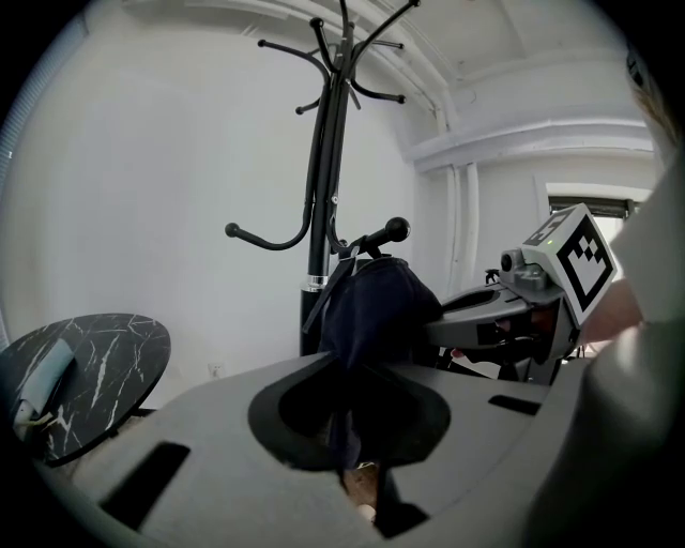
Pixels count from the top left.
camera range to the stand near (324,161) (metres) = 0.207
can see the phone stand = No
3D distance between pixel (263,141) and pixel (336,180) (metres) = 0.828
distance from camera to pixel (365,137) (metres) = 1.004
